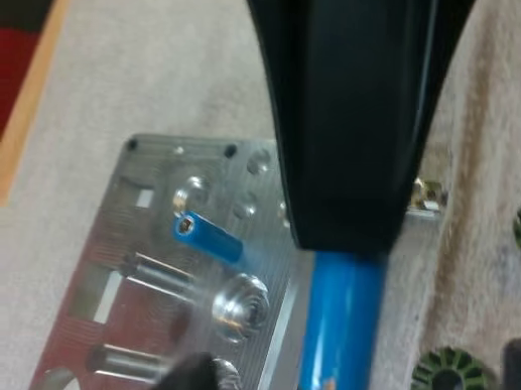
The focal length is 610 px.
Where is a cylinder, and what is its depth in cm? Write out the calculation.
Position in the image: (342, 336)
Endpoints: (307, 324), (375, 334)
Span in the image = √((375 - 307)² + (334 - 324)²) = 69 px
Real span ≈ 1.6 cm
Depth = focal length · real span / span in the image = 610 · 1.6 / 69 = 14.1 cm
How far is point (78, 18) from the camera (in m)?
0.647
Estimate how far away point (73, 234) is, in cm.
53.3
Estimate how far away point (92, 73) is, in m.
0.604
